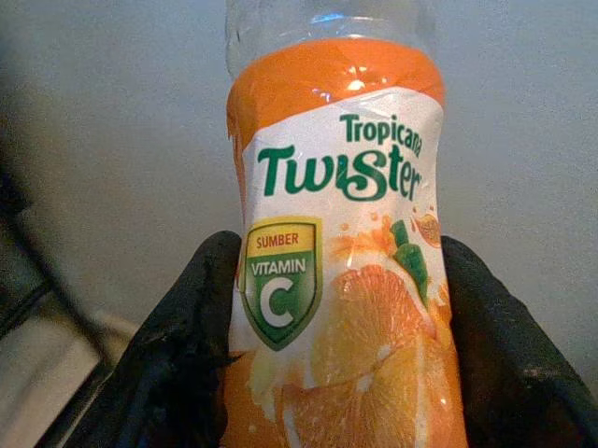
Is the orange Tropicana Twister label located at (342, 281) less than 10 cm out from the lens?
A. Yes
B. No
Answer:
A. Yes
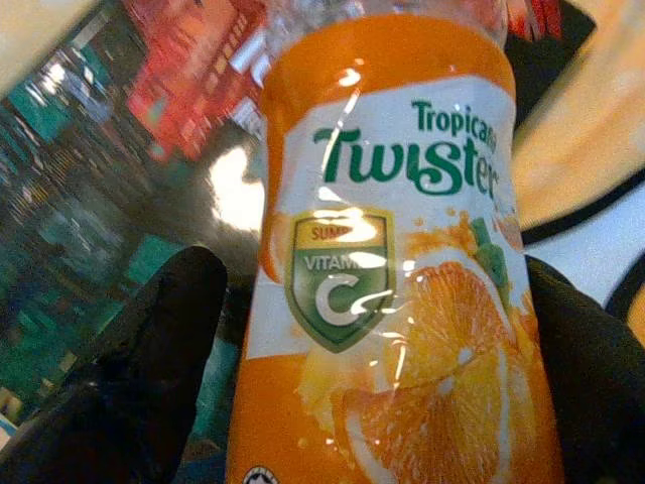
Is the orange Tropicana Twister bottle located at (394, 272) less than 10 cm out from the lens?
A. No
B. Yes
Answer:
B. Yes
